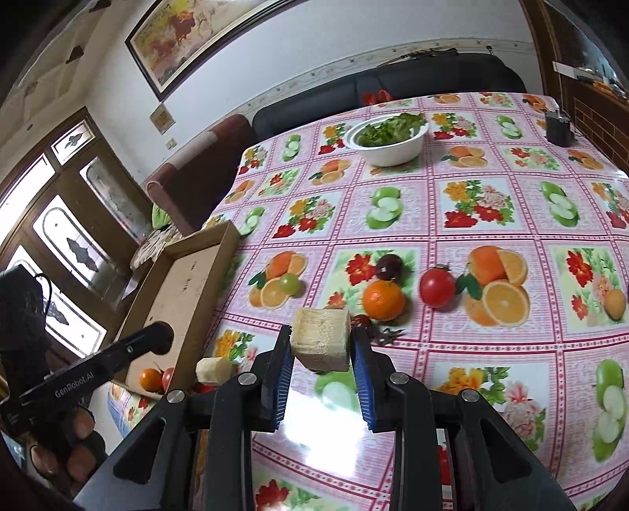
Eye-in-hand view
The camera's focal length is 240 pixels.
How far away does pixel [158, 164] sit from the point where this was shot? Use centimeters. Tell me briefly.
Pixel [158, 164] sits 227.5 cm from the camera.

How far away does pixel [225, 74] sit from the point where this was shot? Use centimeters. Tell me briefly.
Pixel [225, 74] sits 135.9 cm from the camera.

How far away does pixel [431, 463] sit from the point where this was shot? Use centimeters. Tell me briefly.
Pixel [431, 463] sits 3.8 cm from the camera.

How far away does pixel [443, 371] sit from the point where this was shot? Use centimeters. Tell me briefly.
Pixel [443, 371] sits 15.5 cm from the camera.

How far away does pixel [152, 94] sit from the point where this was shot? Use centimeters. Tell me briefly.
Pixel [152, 94] sits 148.9 cm from the camera.

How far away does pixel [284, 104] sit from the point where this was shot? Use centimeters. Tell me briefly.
Pixel [284, 104] sits 137.9 cm from the camera.

